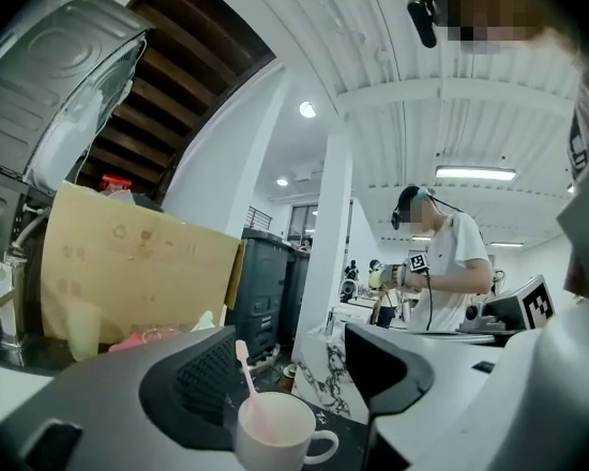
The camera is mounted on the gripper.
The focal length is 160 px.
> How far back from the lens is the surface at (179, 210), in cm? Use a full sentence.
Measured from the camera, the surface at (179, 210) is 118.6 cm away.
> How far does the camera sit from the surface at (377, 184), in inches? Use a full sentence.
From where the picture was taken, the surface at (377, 184) is about 108.2 in away.
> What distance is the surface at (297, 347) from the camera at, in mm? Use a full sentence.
The distance from the camera to the surface at (297, 347) is 1197 mm.
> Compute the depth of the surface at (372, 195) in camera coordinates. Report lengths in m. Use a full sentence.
The distance from the camera to the surface at (372, 195) is 3.023 m.
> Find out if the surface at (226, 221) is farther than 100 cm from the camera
no
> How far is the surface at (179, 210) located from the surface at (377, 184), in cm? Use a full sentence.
distance from the surface at (179, 210) to the surface at (377, 184) is roughly 302.3 cm
